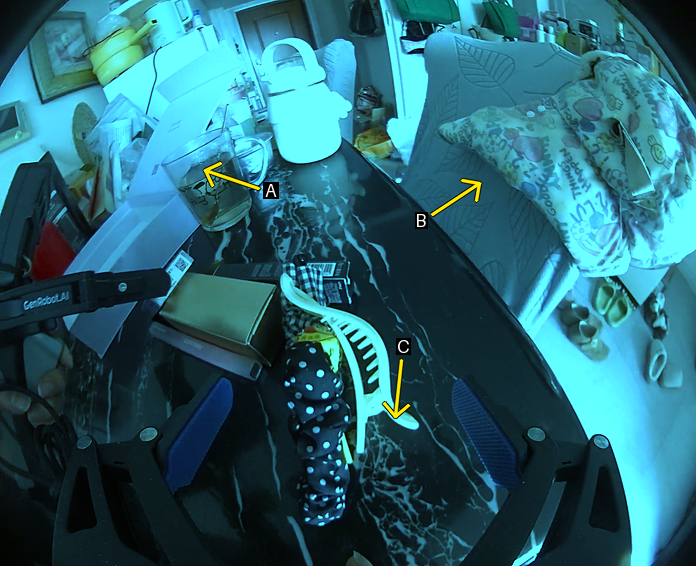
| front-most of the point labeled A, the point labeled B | The point labeled A. |
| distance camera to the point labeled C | 13 cm. |
